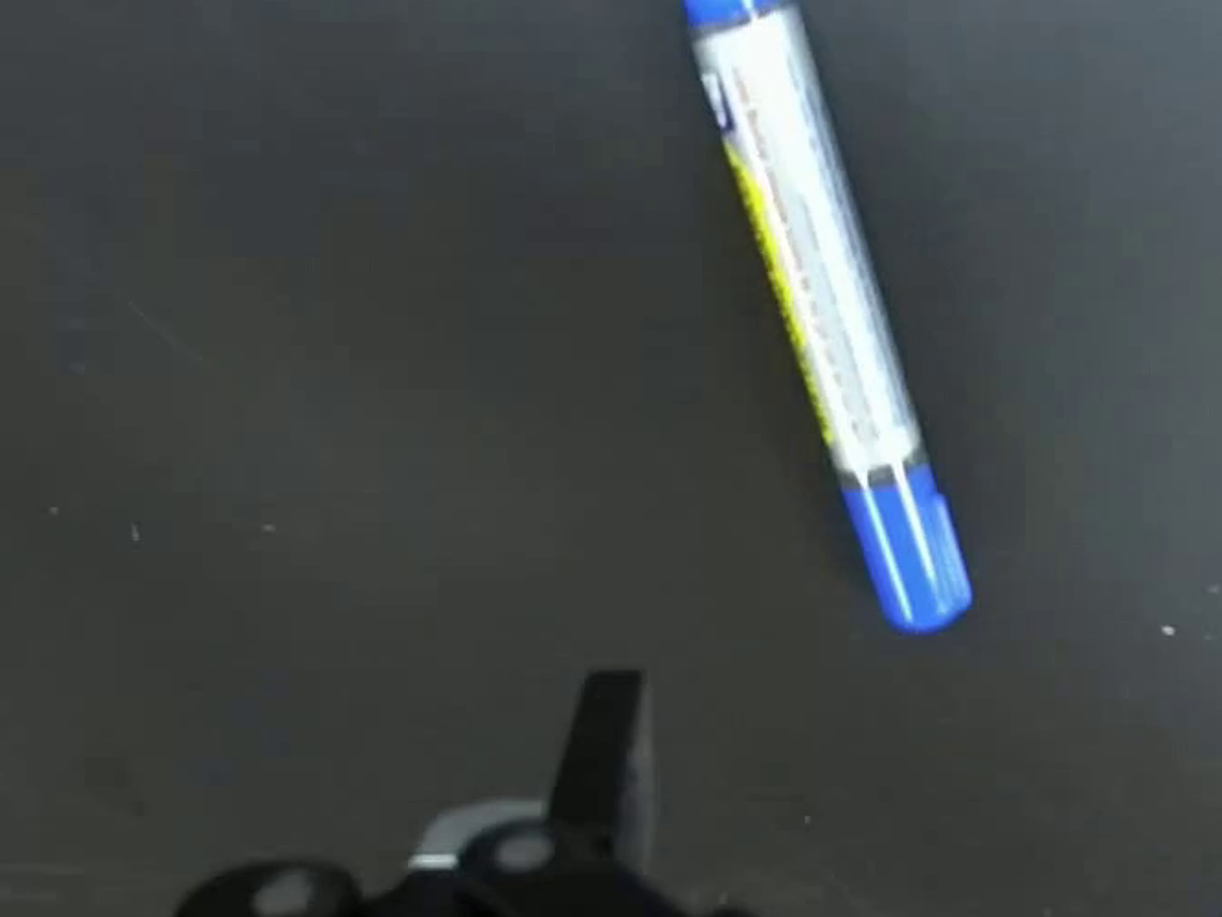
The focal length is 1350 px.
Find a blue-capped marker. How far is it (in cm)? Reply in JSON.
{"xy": [756, 67], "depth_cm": 22.5}
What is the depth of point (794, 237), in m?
0.237
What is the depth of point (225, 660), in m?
0.318
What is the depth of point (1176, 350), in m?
0.262
